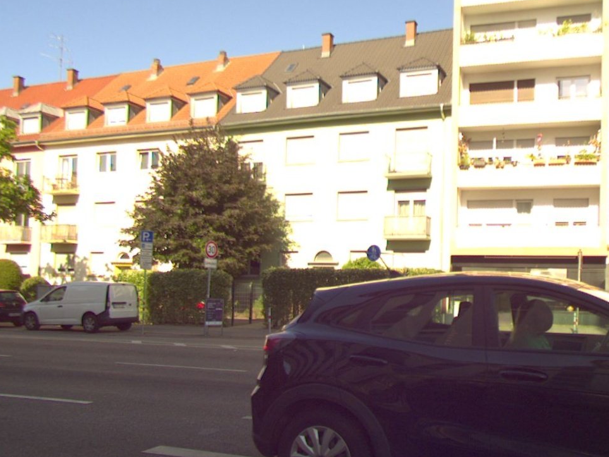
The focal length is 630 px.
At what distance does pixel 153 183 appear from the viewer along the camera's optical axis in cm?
3213

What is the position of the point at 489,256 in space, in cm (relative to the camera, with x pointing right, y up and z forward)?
(846, -120, 2790)

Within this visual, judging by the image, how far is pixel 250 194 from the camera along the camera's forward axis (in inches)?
1248

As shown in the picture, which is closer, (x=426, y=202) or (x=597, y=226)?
(x=597, y=226)

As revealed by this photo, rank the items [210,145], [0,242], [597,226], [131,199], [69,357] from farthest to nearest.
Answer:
[0,242] > [131,199] > [210,145] > [597,226] > [69,357]

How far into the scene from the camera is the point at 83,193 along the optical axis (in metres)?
41.2

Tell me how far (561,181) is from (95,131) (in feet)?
93.5

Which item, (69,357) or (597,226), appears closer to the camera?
(69,357)

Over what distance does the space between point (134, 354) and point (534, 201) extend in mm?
20518

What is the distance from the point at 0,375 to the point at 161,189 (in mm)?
21292

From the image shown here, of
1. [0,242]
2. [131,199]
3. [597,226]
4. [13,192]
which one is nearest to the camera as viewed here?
[597,226]

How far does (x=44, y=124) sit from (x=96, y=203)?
776 cm

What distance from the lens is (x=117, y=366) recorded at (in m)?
12.0

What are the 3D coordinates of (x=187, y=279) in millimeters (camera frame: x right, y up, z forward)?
(-4822, -2119, 27304)

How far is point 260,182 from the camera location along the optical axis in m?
35.0

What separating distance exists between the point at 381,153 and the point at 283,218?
6.35 metres

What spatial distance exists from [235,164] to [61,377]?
2345cm

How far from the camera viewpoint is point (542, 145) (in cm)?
2864

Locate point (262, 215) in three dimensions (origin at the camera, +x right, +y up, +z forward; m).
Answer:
(-2.04, 0.60, 32.81)

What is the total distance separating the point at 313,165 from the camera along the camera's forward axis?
110 feet

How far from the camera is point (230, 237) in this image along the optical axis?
1208 inches

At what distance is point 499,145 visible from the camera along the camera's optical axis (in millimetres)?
29590

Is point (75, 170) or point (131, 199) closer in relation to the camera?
point (131, 199)
